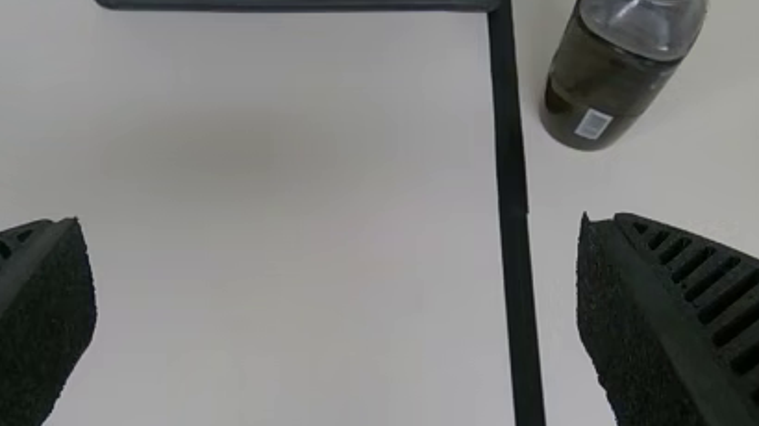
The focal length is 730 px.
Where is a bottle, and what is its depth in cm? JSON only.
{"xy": [637, 15], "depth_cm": 37.8}
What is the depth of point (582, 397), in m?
0.42
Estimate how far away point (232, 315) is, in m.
0.43
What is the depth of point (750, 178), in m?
0.49
